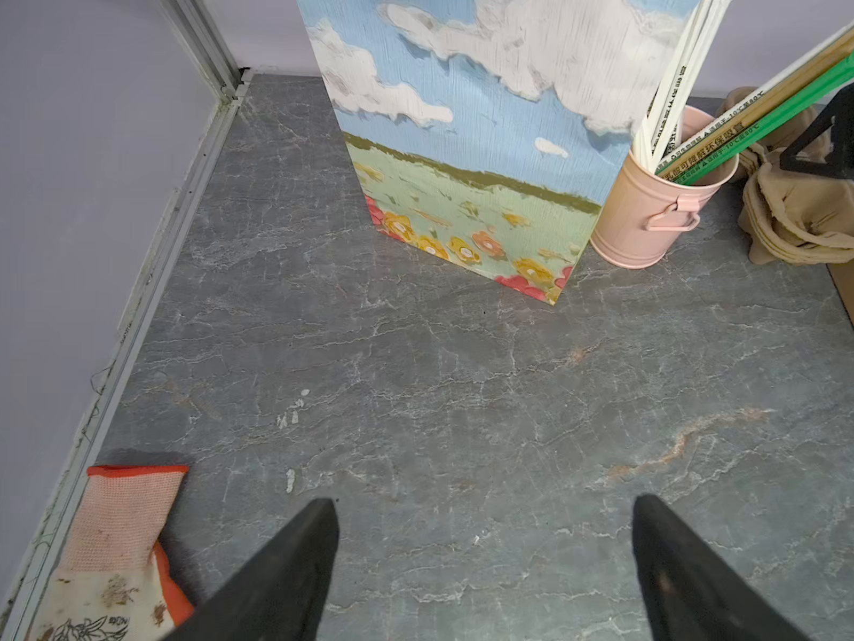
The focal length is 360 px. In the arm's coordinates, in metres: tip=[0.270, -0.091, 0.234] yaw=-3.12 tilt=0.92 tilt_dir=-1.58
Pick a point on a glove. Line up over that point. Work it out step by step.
Glove: pixel (119, 533)
Spot straight below the gripper: (462, 511)
Offset right in the image: about -0.257 m
Offset up in the image: about -0.012 m
Image right, in the arm's axes = (cos(yaw), sin(yaw)) = (cos(-3.12), sin(-3.12)) = (-1.000, -0.022)
Image up, in the arm's axes = (-sin(yaw), cos(yaw)) = (0.022, -1.000)
Move = offset right * image right + offset up * image up = -0.257 * (-1.000, -0.022) + (-0.012) * (0.022, -1.000) = (0.257, 0.018) m
New position = tip + move = (0.270, -0.091) + (0.257, 0.018) = (0.527, -0.073) m
Distance to move = sqrt(0.257^2 + 0.018^2) = 0.258 m
Lined up before the move (within 0.02 m)? 0.258 >= 0.02, so no
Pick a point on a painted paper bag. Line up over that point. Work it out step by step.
Painted paper bag: pixel (486, 139)
Spot straight below the gripper: (462, 511)
Offset right in the image: about 0.010 m
Offset up in the image: about 0.199 m
Image right, in the arm's axes = (cos(yaw), sin(yaw)) = (cos(-3.12), sin(-3.12)) = (-1.000, -0.022)
Image up, in the arm's axes = (-sin(yaw), cos(yaw)) = (0.022, -1.000)
Move = offset right * image right + offset up * image up = 0.010 * (-1.000, -0.022) + 0.199 * (0.022, -1.000) = (-0.006, -0.199) m
New position = tip + move = (0.270, -0.091) + (-0.006, -0.199) = (0.264, -0.290) m
Distance to move = sqrt((-0.006)^2 + (-0.199)^2) = 0.199 m
Lined up before the move (within 0.02 m)? 0.199 >= 0.02, so no
